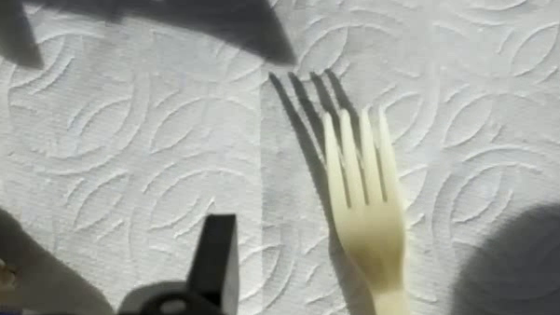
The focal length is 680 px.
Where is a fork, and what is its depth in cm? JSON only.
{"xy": [362, 173], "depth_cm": 23.7}
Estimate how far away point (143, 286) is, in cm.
22.9
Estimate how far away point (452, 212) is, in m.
0.234
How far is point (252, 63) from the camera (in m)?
0.247
